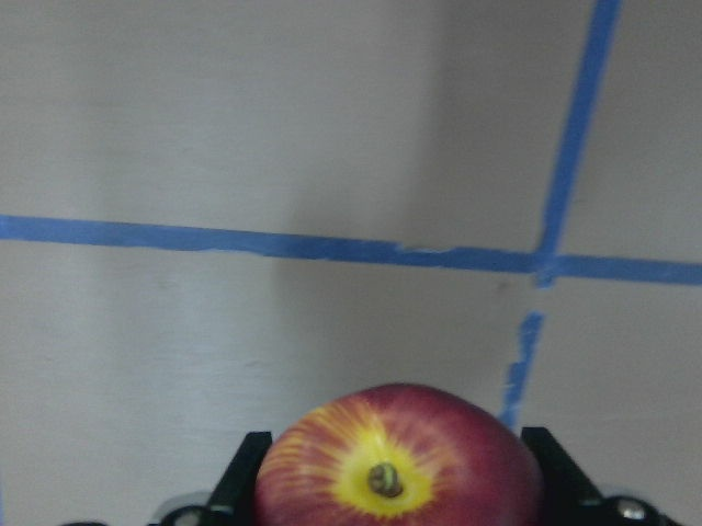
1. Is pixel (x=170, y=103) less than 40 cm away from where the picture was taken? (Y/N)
Y
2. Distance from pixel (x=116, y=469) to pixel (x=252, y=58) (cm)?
Roughly 18.6 cm in a straight line.
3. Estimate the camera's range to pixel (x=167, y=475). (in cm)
Close to 23.0 cm.
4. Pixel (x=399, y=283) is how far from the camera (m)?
0.221 m.
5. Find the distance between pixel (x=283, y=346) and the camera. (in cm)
22.2 cm from the camera.
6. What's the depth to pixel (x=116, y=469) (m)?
Estimated at 0.226 m.
